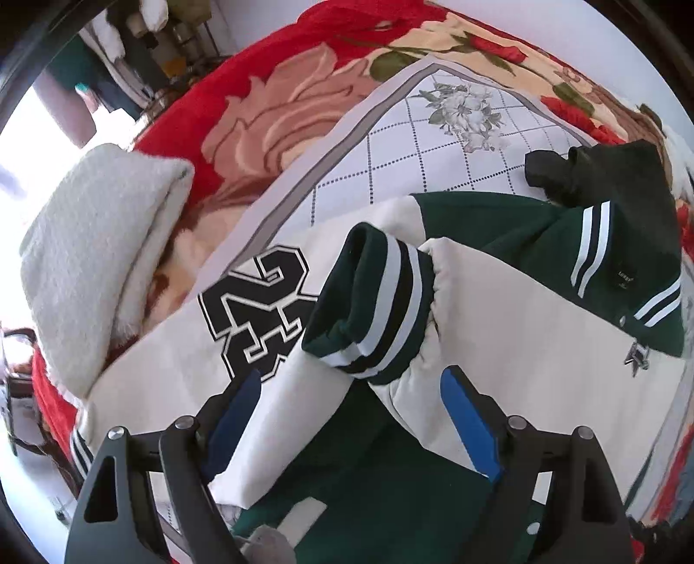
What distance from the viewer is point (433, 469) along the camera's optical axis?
0.556 ft

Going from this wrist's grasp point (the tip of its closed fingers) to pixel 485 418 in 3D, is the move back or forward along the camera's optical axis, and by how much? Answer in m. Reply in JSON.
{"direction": "back", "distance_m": 0.057}

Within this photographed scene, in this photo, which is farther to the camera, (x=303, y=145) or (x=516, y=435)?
(x=303, y=145)

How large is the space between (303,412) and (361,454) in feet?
0.193

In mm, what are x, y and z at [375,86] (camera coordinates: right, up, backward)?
(41, 300, -297)

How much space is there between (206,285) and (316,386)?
14.5cm

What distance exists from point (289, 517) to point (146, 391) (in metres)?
0.186

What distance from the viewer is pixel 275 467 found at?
0.492 feet

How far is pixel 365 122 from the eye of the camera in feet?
0.898

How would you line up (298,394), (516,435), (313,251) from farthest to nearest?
1. (313,251)
2. (298,394)
3. (516,435)

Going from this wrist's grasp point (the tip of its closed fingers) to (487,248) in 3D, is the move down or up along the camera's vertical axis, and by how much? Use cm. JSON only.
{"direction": "up", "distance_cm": 7.4}

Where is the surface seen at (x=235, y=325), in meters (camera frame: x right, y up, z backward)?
(-0.096, -0.025, -0.214)

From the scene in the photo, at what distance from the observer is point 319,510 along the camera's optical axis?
6.42 inches

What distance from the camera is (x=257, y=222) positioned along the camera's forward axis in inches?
9.50

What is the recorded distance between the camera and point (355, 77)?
11.94 inches

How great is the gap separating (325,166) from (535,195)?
239 mm

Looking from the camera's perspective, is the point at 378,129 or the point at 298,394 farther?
the point at 378,129

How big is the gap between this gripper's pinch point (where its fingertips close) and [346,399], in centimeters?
6.2

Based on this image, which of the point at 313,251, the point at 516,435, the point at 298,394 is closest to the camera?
the point at 516,435

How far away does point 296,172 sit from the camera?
25.7 cm

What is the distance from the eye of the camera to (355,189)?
24.8 cm

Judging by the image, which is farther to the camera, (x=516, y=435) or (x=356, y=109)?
(x=356, y=109)

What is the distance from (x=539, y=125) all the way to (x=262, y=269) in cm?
43.3

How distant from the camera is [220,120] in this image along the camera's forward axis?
0.946 ft

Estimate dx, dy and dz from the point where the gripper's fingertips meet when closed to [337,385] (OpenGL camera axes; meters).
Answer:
(-0.007, -0.025, -0.042)

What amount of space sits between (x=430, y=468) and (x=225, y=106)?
0.499m

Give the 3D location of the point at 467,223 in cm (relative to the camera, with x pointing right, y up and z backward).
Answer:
(10.6, 6.4, -21.4)
